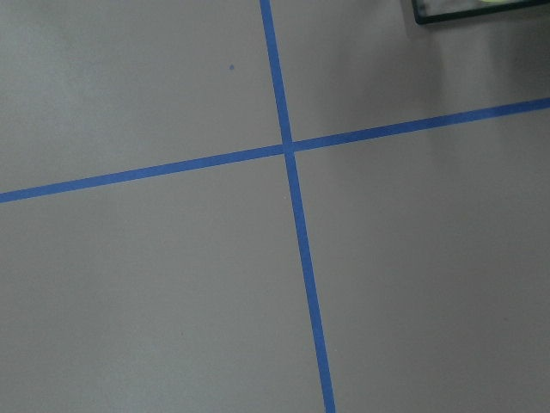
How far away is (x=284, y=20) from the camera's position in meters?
0.409

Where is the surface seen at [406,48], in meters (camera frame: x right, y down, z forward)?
(0.130, -0.159, 0.397)

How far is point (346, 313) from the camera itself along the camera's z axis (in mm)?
395

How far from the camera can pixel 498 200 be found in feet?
1.261

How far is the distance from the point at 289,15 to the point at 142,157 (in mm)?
211

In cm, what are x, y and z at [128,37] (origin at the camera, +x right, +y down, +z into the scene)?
(-15.6, -18.2, 42.4)

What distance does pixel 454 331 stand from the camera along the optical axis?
1.263 ft

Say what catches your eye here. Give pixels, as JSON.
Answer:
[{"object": "rack", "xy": [481, 11]}]

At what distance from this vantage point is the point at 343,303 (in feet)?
1.297

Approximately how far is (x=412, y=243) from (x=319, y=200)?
0.328 ft

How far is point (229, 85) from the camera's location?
1.354 ft

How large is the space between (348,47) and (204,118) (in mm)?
162

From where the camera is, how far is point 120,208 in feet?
1.376

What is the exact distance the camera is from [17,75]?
1.428 ft

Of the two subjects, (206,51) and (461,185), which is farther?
(206,51)

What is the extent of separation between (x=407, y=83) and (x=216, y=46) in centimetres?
19.8

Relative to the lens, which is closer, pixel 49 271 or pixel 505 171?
pixel 505 171
